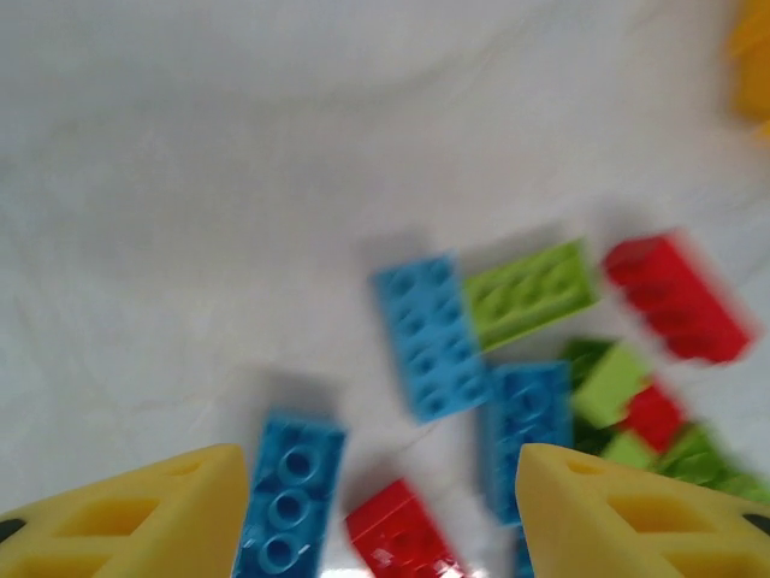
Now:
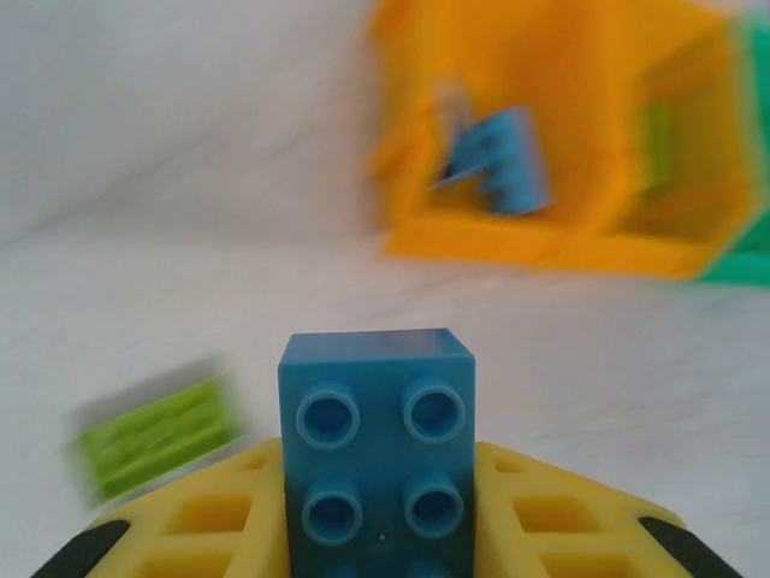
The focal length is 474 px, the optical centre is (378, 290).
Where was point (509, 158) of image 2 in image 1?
out of view
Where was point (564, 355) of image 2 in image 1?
out of view
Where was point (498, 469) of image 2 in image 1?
on the gripper
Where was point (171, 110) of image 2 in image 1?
out of view
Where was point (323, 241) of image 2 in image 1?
[663, 121]
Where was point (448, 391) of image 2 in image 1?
moved
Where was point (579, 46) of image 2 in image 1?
out of view
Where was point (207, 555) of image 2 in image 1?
on the gripper
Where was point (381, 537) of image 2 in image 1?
moved
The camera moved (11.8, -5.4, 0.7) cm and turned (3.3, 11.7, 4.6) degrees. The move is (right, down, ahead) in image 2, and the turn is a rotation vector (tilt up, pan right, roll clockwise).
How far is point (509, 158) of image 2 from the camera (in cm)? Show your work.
Match in image 1: out of view, so can't triangulate
Estimated depth ≈ 27.8 cm
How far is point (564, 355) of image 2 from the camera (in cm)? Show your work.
Match in image 1: out of view, so can't triangulate
Estimated depth ≈ 32.0 cm
